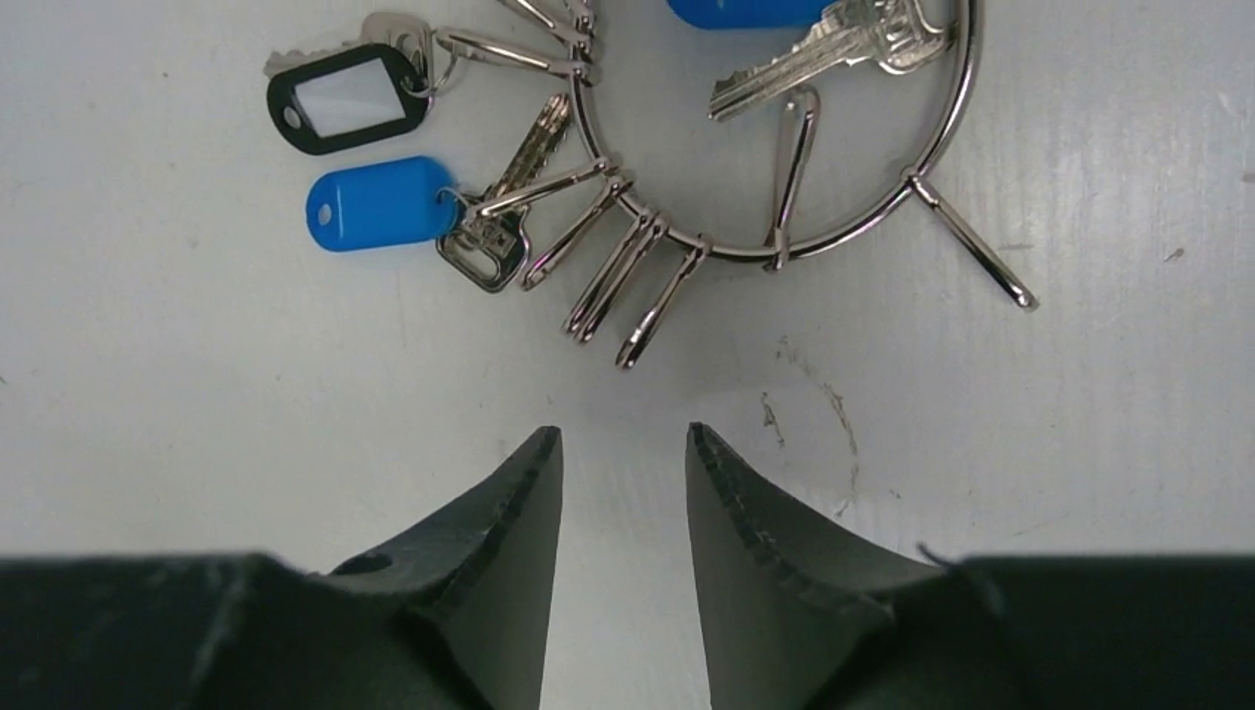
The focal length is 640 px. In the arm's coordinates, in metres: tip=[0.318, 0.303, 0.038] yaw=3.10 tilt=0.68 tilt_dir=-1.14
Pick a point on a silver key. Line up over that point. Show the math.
Silver key: at (490, 235)
Where the gripper would land: (651, 406)
Gap right in the image ~ -0.044 m
Gap up in the image ~ 0.043 m
Image right, in the arm's axes = (cos(yaw), sin(yaw)) = (cos(3.10), sin(3.10)) = (-0.999, 0.042)
Image up, in the arm's axes = (-sin(yaw), cos(yaw)) = (-0.042, -0.999)
Move = gap right * image right + gap up * image up = -0.044 * (-0.999, 0.042) + 0.043 * (-0.042, -0.999) = (0.042, -0.045) m
Target = tip + move = (0.318, 0.303) + (0.042, -0.045) = (0.360, 0.258) m
Distance to move = sqrt(0.042**2 + (-0.045)**2) = 0.062 m
Lined up before moving (within 0.02 m)? 0.062 >= 0.02, so no
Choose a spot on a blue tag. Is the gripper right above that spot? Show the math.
Blue tag: at (381, 206)
Where the gripper would land: (651, 406)
Gap right in the image ~ -0.072 m
Gap up in the image ~ 0.050 m
Image right, in the arm's axes = (cos(yaw), sin(yaw)) = (cos(3.10), sin(3.10)) = (-0.999, 0.042)
Image up, in the arm's axes = (-sin(yaw), cos(yaw)) = (-0.042, -0.999)
Move = gap right * image right + gap up * image up = -0.072 * (-0.999, 0.042) + 0.050 * (-0.042, -0.999) = (0.070, -0.053) m
Target = tip + move = (0.318, 0.303) + (0.070, -0.053) = (0.388, 0.250) m
Distance to move = sqrt(0.070**2 + (-0.053)**2) = 0.088 m
Lined up (within 0.02 m)? 0.088 >= 0.02, so no
